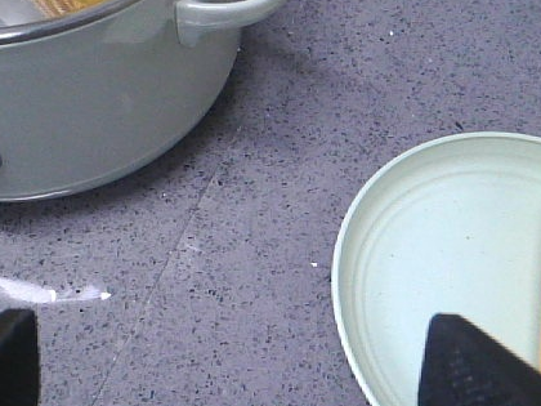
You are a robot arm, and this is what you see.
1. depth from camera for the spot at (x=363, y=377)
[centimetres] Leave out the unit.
29.7
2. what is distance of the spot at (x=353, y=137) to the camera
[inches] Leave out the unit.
15.6
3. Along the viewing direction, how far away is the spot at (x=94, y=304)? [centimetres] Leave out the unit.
32.9
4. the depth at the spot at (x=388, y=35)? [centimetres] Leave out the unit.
44.3
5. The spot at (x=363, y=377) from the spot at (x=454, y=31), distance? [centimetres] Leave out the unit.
26.4
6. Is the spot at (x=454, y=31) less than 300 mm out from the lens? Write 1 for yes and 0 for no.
0
